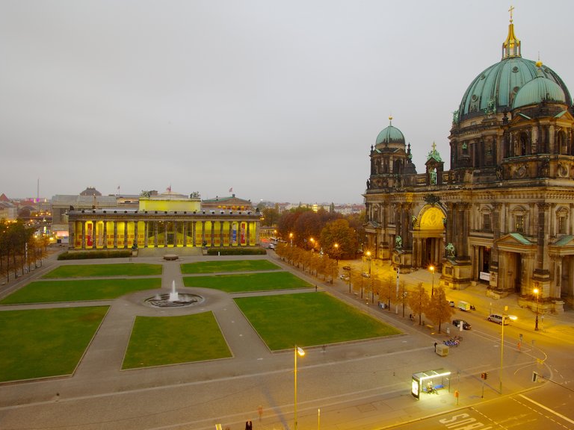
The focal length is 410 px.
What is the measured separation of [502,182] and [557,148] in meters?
9.37

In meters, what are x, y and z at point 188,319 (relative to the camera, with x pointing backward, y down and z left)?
(-54.57, 13.94, 12.95)

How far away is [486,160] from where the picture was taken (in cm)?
7697

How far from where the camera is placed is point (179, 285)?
77987mm

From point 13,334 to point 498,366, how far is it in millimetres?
52524

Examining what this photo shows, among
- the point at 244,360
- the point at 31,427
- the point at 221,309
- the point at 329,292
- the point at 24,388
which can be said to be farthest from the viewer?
the point at 329,292

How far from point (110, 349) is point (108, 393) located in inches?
422

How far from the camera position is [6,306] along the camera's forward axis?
60.9 m

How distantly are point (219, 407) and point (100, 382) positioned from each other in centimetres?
1155

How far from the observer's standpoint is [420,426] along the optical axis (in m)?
28.4

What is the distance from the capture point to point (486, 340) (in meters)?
46.4

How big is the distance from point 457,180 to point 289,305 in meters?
42.1

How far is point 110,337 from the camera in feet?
155

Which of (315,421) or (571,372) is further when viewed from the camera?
(571,372)

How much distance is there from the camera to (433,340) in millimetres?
46771

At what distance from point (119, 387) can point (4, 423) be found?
7.79 metres

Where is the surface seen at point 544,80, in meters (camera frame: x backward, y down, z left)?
(-62.80, -21.35, -40.85)

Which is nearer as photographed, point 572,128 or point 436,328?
point 436,328

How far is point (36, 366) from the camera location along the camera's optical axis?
38.7 m

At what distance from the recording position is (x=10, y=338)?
4628 cm

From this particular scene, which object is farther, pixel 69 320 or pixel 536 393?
pixel 69 320

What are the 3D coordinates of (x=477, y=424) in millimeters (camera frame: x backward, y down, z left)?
(-28408, 14945, -13615)

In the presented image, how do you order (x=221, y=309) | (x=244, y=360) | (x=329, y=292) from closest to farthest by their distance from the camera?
(x=244, y=360) < (x=221, y=309) < (x=329, y=292)
